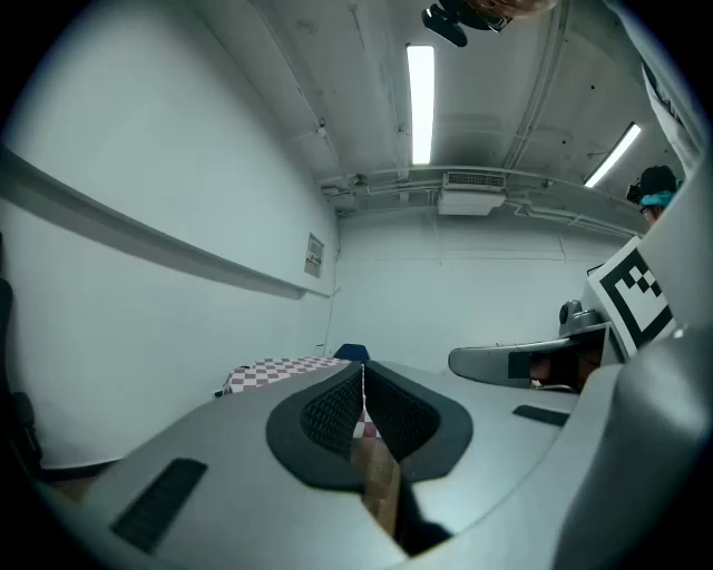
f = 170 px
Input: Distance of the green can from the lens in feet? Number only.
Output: no green can visible
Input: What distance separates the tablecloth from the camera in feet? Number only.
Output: 3.1
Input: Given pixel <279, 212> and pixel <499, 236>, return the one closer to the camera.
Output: pixel <279, 212>
